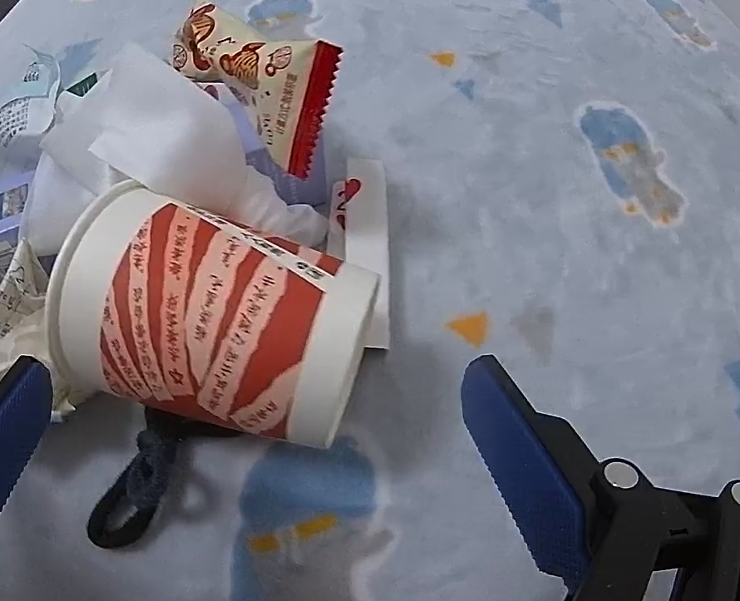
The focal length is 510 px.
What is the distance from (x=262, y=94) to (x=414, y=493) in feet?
0.472

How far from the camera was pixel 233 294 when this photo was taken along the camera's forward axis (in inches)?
4.82

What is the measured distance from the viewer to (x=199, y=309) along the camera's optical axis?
0.120m

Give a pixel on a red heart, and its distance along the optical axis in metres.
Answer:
(367, 232), 0.201 metres

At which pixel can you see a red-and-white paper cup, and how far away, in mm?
(222, 315), 121 mm

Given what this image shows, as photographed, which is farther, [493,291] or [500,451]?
[493,291]

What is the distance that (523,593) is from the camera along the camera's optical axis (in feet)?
0.492

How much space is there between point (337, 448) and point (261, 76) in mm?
129

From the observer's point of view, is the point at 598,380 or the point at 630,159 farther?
the point at 630,159

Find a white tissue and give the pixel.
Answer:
(155, 132)

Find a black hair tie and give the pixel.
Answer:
(130, 490)

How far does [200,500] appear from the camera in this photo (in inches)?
6.31

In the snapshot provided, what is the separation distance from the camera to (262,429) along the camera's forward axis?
0.132m

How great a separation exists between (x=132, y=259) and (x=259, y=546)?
0.103 meters

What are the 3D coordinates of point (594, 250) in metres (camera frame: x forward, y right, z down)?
(0.217, 0.103, -0.019)

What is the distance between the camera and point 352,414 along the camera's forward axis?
0.180 m

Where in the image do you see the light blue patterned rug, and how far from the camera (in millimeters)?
[546,132], 253 millimeters

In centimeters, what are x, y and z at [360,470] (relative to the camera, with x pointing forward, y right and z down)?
(17.0, -0.1, 5.8)

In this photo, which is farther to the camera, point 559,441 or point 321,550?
point 321,550

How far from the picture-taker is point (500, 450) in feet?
0.333

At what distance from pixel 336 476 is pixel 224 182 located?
0.105 meters

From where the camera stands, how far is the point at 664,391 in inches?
7.30

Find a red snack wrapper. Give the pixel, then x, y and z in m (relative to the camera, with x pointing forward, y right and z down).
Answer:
[263, 74], at (0.153, -0.033, -0.074)
